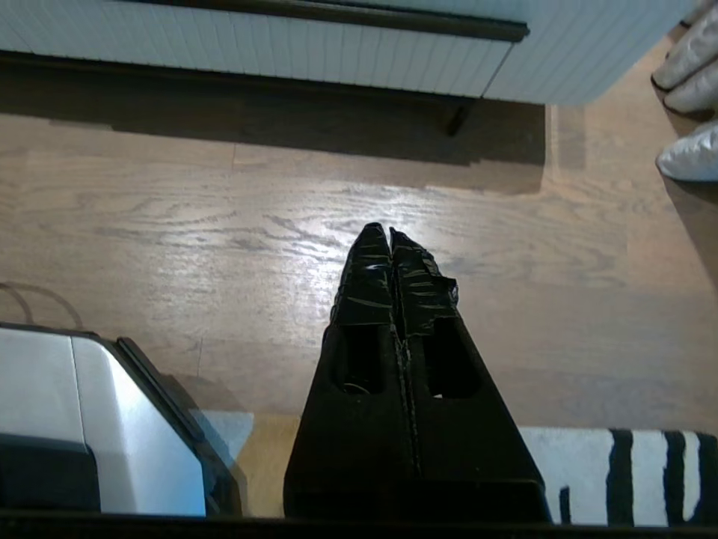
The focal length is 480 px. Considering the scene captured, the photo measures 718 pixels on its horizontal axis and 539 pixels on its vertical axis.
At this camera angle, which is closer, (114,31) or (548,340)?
(114,31)

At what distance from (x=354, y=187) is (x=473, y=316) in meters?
0.265

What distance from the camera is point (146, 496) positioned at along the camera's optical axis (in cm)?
41.5

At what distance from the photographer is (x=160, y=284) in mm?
697

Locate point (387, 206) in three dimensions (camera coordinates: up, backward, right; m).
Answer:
(0.095, -0.746, 0.043)

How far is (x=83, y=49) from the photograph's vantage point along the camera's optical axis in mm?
614

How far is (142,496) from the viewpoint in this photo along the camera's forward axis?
41.4 centimetres

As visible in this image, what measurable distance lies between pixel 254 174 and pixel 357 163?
0.161 m

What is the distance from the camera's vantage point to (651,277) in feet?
2.507

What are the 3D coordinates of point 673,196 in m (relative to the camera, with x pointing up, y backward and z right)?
(0.117, -0.787, 0.504)

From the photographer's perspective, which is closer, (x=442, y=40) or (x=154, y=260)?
(x=442, y=40)

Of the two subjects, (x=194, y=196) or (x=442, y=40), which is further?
(x=194, y=196)

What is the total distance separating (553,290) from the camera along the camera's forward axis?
0.746 meters

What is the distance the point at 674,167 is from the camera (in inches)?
30.23

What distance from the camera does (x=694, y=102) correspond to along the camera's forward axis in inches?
30.64

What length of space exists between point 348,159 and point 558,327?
41.1 centimetres

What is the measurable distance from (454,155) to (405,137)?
82 mm

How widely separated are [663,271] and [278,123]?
0.648 metres

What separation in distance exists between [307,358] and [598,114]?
2.008 ft

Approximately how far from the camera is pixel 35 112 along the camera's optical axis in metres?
0.732

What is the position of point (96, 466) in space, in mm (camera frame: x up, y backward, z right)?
(-174, -413, -232)
